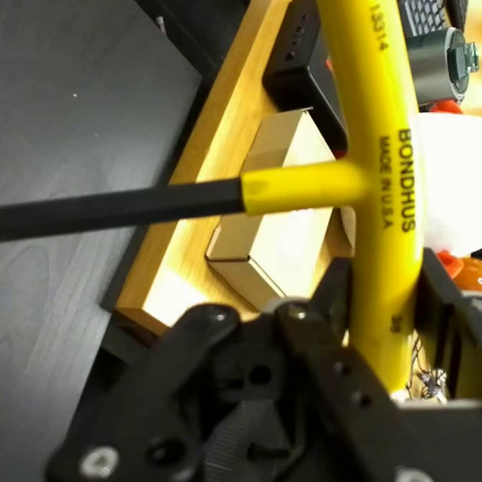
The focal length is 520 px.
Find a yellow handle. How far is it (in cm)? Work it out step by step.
Location: (368, 181)
Edges: (242, 184), (415, 177)
Span in the image = √((415 - 242)² + (184 - 177)²) = 173 px
Physical span ≈ 4.4 cm
Depth = focal length · physical span / span in the image = 520 · 4.4 / 173 = 13.2 cm
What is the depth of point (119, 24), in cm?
36.1
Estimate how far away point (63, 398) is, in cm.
31.7
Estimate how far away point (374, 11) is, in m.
0.126
